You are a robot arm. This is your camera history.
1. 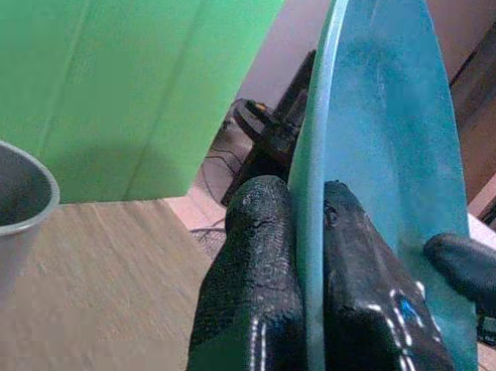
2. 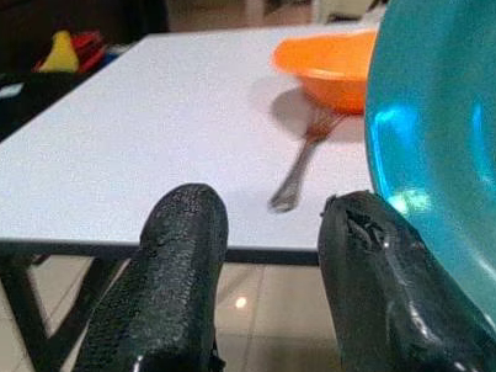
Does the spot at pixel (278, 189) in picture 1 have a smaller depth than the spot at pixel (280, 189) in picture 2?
Yep.
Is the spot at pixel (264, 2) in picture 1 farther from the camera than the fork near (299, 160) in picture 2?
Nope.
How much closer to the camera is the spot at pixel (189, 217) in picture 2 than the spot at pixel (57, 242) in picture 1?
26.0 cm.
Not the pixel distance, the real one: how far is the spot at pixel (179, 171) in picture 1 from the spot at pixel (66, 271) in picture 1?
17.0 cm.
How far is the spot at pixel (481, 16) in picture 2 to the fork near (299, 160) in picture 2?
31.2 cm.
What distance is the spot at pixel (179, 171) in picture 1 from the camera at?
45.8 cm.
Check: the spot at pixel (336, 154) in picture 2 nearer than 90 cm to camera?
Yep.
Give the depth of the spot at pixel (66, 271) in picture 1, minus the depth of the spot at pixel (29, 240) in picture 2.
-8.7 cm.
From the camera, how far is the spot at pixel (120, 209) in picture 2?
43.6 cm.
